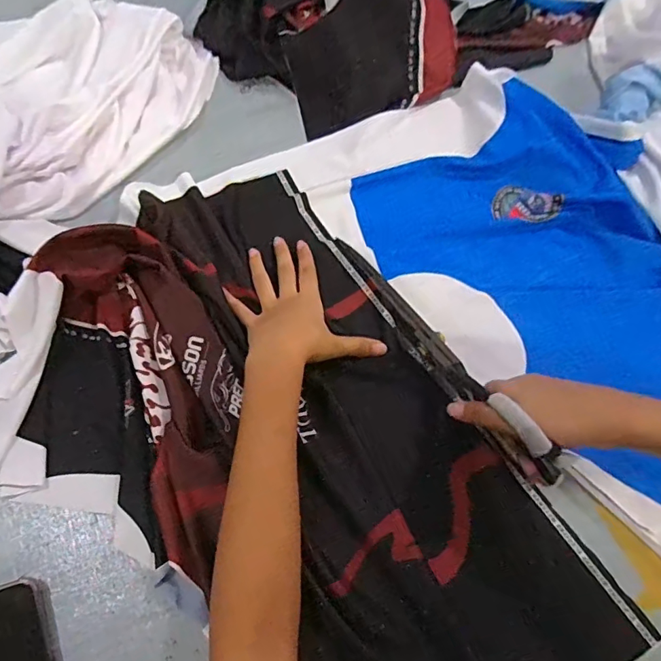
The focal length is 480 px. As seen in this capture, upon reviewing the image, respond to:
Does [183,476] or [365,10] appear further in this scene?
[365,10]

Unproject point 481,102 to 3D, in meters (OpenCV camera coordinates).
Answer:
(0.162, -0.248, 0.628)

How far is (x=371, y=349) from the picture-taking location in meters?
0.457

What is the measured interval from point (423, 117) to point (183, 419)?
444 millimetres

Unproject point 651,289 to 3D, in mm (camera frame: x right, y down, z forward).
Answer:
(312, -32, 543)

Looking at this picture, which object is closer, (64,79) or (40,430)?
(40,430)

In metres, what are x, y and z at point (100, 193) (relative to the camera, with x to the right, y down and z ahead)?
(-0.245, -0.141, 0.503)

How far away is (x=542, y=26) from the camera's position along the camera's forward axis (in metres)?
0.730

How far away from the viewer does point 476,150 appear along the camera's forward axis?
1.960 ft

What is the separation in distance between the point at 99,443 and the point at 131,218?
241 mm

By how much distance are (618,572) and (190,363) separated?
39.7 centimetres

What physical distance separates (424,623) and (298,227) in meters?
0.389

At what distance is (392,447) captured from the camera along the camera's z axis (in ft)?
1.374

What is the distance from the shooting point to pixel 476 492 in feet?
1.346

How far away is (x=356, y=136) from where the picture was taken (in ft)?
1.941

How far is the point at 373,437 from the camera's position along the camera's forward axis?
422mm

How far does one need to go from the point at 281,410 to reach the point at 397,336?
161 millimetres

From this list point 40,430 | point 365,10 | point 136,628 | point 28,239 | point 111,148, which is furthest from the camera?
point 365,10

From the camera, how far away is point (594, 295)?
0.545m

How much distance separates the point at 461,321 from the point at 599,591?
257 millimetres

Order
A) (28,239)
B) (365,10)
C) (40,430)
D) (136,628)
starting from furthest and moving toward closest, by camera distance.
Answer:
(365,10), (28,239), (40,430), (136,628)

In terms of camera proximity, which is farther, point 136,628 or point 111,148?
point 111,148

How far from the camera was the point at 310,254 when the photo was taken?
0.494 metres
